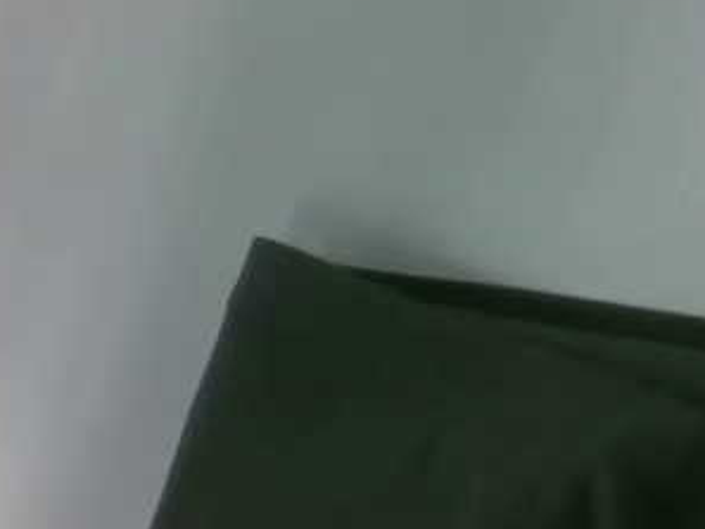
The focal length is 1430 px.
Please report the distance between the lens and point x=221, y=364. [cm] 37.4 centimetres
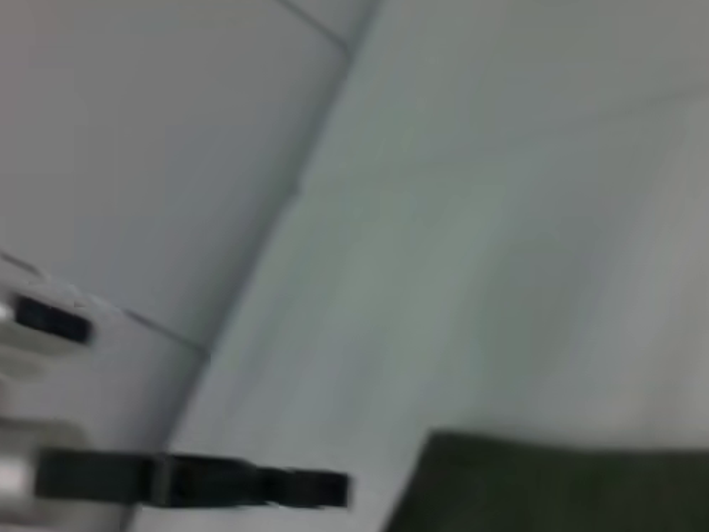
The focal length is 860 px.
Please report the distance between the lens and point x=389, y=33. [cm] 104.6 centimetres
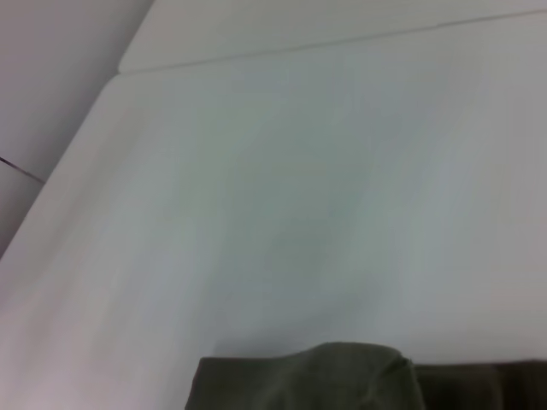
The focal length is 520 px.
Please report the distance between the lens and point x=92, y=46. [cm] 86.3 centimetres
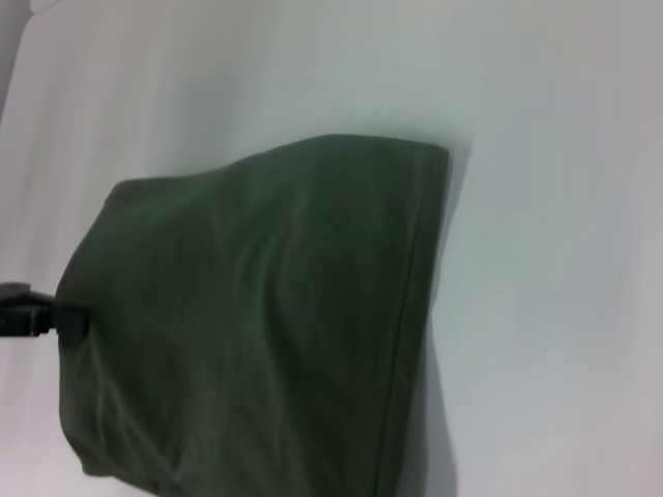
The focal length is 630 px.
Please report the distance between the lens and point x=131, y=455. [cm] 44.3 centimetres
